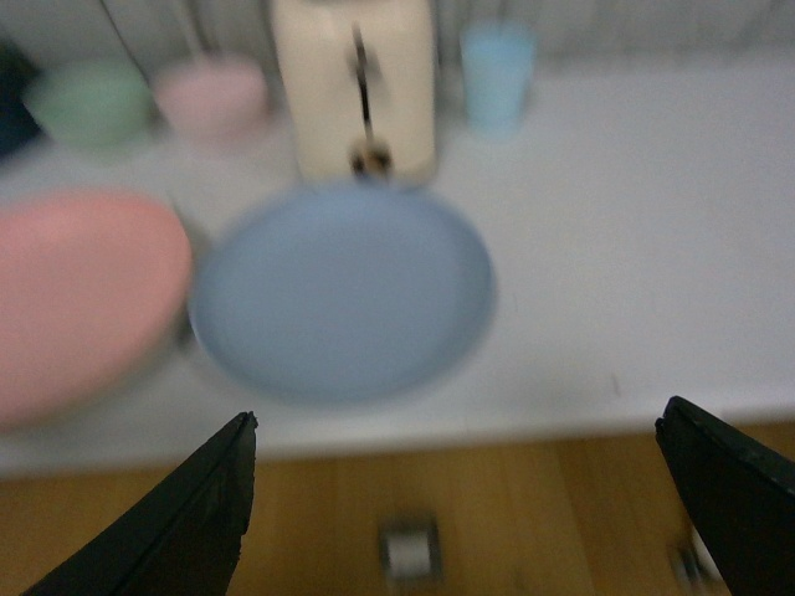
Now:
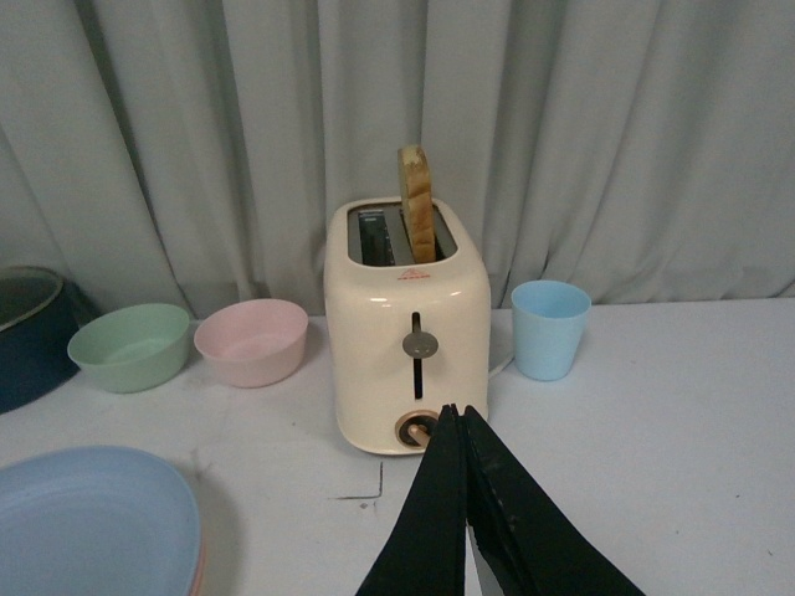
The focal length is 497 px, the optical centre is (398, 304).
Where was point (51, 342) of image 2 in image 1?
[5, 97]
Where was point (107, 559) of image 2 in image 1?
[108, 269]
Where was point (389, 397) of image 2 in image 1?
[340, 126]
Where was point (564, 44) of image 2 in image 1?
out of view
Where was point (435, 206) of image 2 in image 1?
out of view
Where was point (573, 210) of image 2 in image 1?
out of view
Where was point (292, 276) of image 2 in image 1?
[243, 31]
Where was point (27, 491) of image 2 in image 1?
[23, 225]
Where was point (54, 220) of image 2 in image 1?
out of view
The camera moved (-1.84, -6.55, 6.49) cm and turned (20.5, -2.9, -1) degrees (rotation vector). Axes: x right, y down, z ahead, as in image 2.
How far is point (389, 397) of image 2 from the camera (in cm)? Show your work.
In image 1: (340, 126)
Lens distortion: small
With the camera's turn undone = (340, 126) rotated by (-20.5, 2.9, 1) degrees = (370, 311)
Disparity in y = 311 - 397 = -86 px
Pixels from centre = 311 - 304 = 7 px
Depth = (focal length * move down - pixels from centre * move ahead) / disparity = (497 * (-6.55) - 7 * 6.49) / (-86) = (-3255.35 - 45.43) / (-86) = -3300.78 / (-86) = 38.4 cm
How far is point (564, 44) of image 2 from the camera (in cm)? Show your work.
In image 1: out of view, so can't triangulate
Depth by eye ~ 43.9 cm
